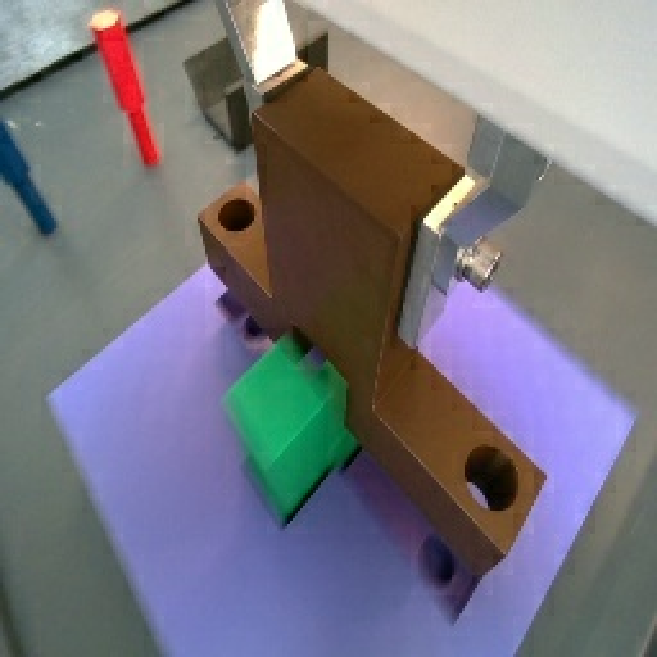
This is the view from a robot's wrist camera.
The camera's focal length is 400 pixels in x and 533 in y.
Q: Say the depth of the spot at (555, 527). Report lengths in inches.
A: 7.5 inches
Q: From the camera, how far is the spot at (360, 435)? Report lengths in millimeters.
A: 188 millimeters
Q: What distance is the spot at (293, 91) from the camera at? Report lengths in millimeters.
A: 143 millimeters
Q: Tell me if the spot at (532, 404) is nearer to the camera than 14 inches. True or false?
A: True
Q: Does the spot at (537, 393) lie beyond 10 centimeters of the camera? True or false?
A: True
